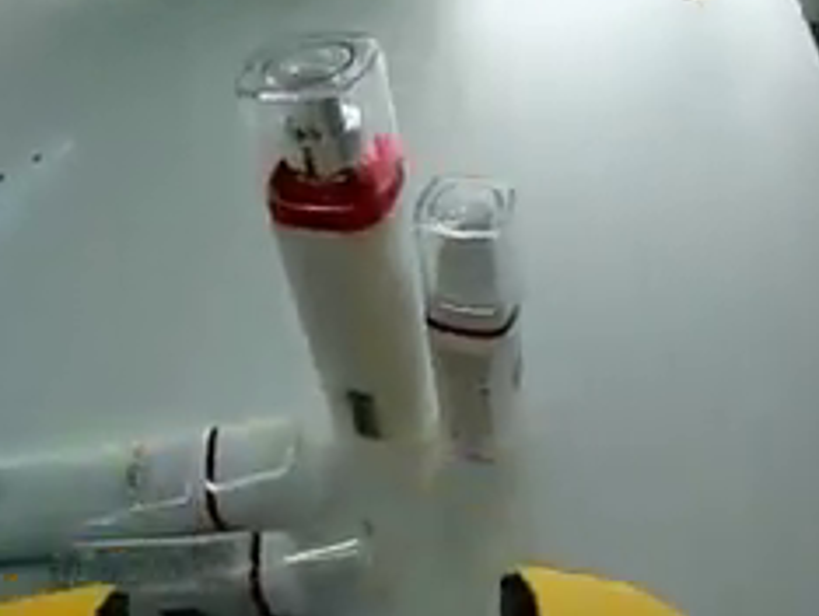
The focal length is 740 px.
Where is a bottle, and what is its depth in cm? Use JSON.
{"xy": [316, 89], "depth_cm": 20.6}
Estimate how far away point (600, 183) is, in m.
0.403
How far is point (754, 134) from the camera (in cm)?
40.9
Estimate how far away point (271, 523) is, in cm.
26.1
